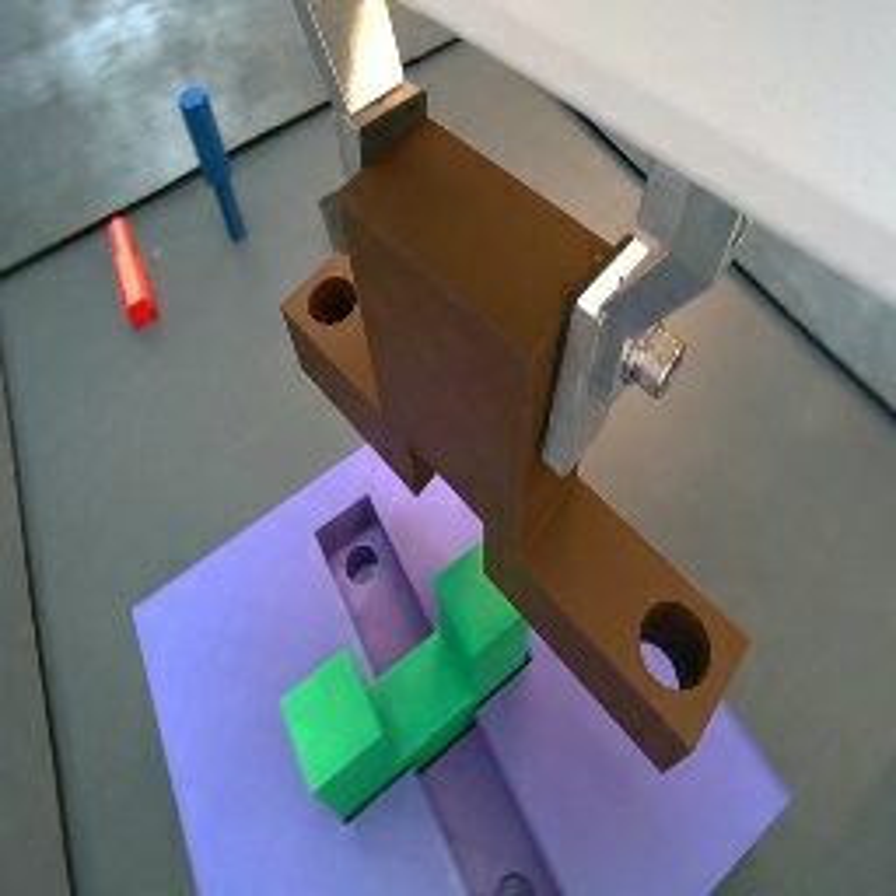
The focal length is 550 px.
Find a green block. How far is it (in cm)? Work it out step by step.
Position in the image: (344, 750)
Endpoints: (311, 672), (363, 802)
Span in pixels = sqrt((363 - 311)^2 + (802 - 672)^2) = 140 px
Real span: about 5.6 cm
Depth = focal length * real span / span in pixels = 550 * 5.6 / 140 = 22.0 cm
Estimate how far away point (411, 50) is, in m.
0.60
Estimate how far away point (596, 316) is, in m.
0.11
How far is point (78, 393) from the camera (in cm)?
43.2
